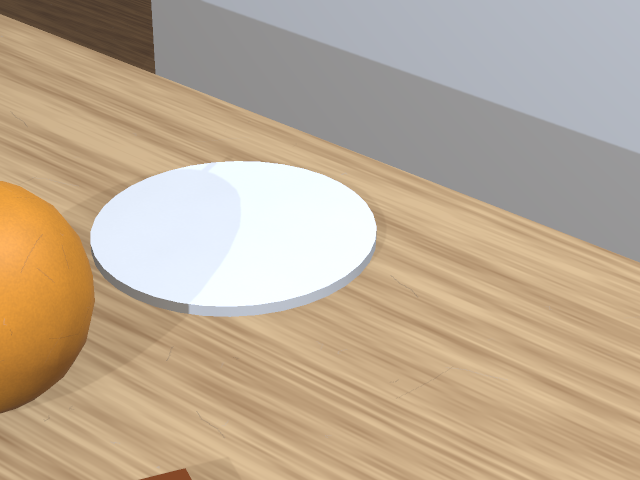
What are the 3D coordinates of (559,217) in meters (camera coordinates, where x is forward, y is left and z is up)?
(1.098, -0.145, 0.014)

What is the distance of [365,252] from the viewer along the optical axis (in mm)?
633

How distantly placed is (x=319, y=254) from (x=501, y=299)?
66mm

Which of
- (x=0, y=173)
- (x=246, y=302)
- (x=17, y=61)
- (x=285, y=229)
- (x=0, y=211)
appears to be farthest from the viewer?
(x=17, y=61)

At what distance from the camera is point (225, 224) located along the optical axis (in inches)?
25.61

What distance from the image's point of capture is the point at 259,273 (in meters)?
0.622

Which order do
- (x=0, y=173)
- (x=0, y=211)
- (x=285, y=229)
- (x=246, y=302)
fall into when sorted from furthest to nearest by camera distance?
(x=0, y=173) → (x=285, y=229) → (x=246, y=302) → (x=0, y=211)

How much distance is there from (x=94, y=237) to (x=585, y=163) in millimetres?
488

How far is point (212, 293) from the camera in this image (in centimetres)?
61.1

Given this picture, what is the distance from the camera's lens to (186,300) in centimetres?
60.7

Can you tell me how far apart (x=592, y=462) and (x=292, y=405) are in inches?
3.69

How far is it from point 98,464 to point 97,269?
110mm

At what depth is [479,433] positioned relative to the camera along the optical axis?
550 millimetres

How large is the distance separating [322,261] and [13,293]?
139 mm

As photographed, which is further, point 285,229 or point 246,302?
point 285,229

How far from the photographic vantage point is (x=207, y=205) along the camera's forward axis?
2.173ft

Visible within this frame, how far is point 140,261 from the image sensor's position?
629mm

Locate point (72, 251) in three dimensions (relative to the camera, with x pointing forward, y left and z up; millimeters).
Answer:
(543, 74, -3)

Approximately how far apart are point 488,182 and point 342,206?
475 mm

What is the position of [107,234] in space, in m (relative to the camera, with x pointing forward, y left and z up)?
(0.645, 0.075, 0.002)

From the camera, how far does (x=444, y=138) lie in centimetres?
113.5
